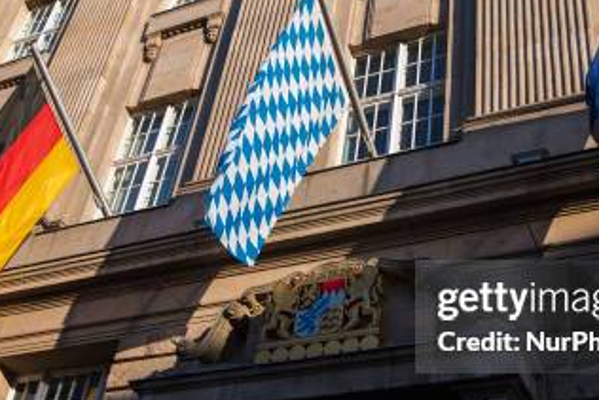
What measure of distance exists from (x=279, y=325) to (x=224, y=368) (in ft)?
2.86

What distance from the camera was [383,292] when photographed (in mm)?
10356

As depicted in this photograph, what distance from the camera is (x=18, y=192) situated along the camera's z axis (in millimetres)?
13140

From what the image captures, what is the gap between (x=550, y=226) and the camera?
10.2 metres

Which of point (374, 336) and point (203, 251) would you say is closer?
point (374, 336)

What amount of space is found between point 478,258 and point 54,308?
22.0ft

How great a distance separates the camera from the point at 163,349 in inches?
468

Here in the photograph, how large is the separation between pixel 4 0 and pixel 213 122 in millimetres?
10800

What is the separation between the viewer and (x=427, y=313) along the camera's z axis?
9837 millimetres

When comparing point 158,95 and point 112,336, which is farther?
point 158,95

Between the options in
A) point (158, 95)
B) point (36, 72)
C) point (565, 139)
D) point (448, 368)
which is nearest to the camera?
point (448, 368)

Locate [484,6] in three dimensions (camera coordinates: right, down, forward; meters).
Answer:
(2.84, -2.97, 13.58)

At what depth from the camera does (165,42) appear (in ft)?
59.5

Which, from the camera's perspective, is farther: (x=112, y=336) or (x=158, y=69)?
(x=158, y=69)

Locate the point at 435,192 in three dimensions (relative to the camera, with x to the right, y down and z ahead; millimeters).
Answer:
(1670, -94, 10932)

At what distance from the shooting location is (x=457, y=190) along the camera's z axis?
35.4 feet

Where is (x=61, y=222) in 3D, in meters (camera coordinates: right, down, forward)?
(-4.02, 0.38, 15.12)

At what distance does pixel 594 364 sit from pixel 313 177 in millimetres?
5003

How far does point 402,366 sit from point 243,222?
2359 millimetres

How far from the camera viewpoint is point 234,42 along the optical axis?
16072 mm

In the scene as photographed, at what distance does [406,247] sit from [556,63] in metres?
3.47

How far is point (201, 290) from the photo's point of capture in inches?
479

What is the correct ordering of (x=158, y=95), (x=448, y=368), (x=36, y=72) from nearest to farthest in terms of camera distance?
(x=448, y=368) → (x=36, y=72) → (x=158, y=95)
